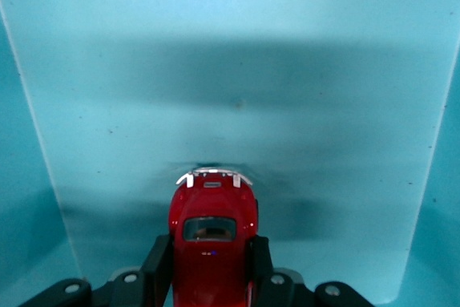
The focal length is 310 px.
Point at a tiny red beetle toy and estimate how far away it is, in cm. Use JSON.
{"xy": [211, 257], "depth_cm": 14.1}
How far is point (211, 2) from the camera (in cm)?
14.6
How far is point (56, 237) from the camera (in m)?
0.184
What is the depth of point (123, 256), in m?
0.199
